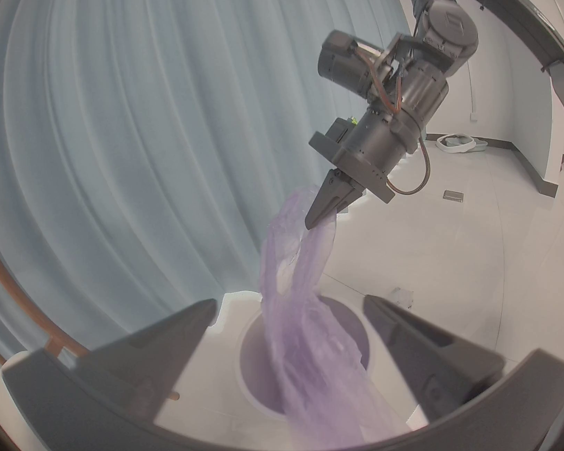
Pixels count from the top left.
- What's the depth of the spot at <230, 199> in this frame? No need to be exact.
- The depth is 55 centimetres.
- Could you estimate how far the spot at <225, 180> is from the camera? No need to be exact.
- It's roughly 52 centimetres from the lens.
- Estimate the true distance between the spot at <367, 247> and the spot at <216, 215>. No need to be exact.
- Best guess: 59 centimetres.
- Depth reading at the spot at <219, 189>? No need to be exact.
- The spot at <219, 189> sits about 48 centimetres away.
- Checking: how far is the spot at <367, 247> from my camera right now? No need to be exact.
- Its depth is about 69 centimetres.
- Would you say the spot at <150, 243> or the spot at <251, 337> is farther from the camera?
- I think the spot at <150, 243>.
